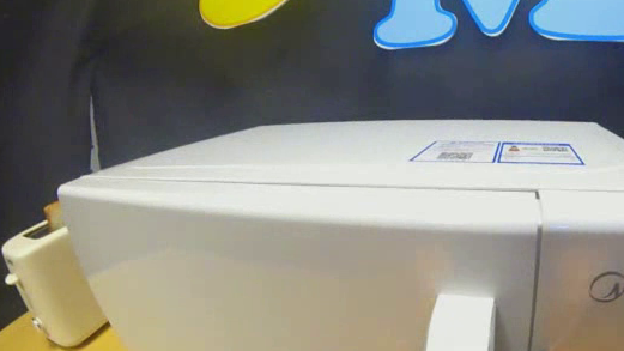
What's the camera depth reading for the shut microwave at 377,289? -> About 122mm.
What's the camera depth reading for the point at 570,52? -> About 359mm.
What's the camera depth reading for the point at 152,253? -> About 183mm.
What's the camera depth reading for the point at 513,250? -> About 96mm.
